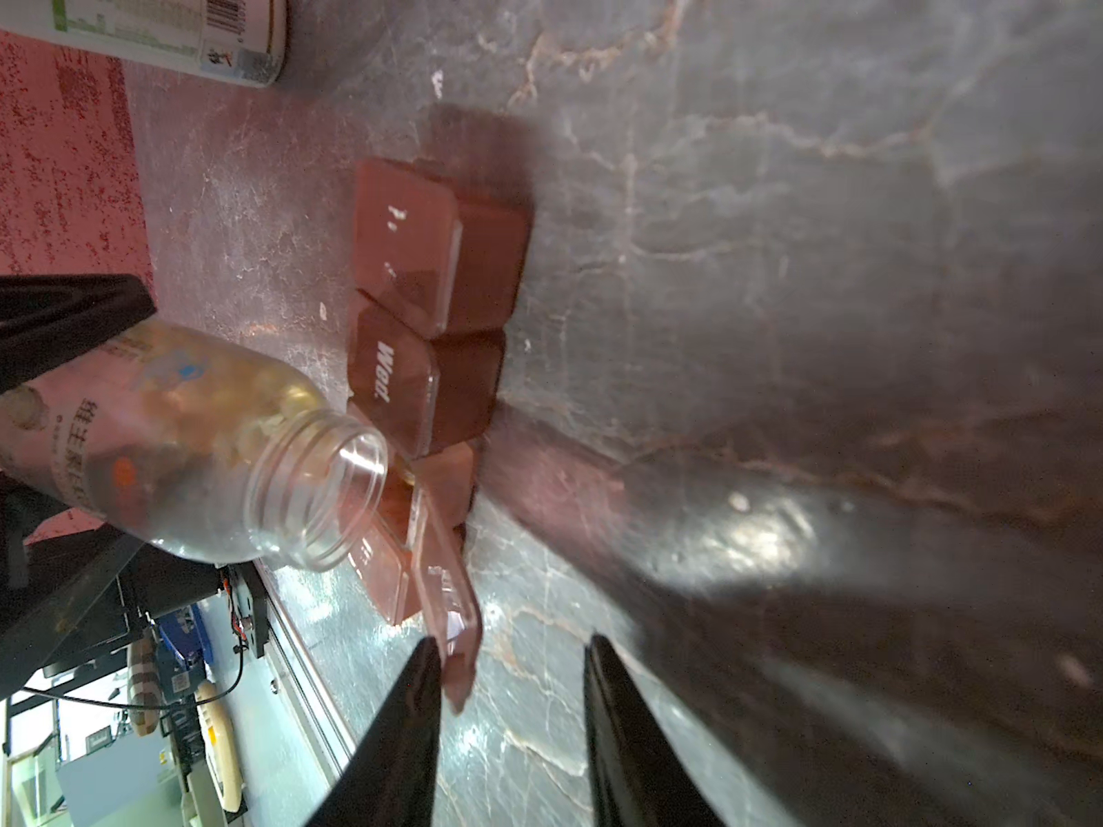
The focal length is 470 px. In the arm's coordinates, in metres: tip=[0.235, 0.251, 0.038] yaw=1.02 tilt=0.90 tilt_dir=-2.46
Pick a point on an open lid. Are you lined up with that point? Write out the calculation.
Open lid: pixel (449, 615)
Spot straight below the gripper: (580, 614)
Error right in the image ≈ -0.018 m
Error up in the image ≈ 0.002 m
Image right, in the arm's axes = (cos(yaw), sin(yaw)) = (cos(1.02), sin(1.02)) = (0.523, 0.852)
Image up, in the arm's axes = (-sin(yaw), cos(yaw)) = (-0.852, 0.523)
Move = error right * image right + error up * image up = -0.018 * (0.523, 0.852) + 0.002 * (-0.852, 0.523) = (-0.011, -0.014) m
Goal = tip + move = (0.235, 0.251) + (-0.011, -0.014) = (0.224, 0.237) m
Distance to move = sqrt((-0.011)^2 + (-0.014)^2) = 0.018 m
Lined up (within 0.02 m)? 0.018 < 0.02, so yes
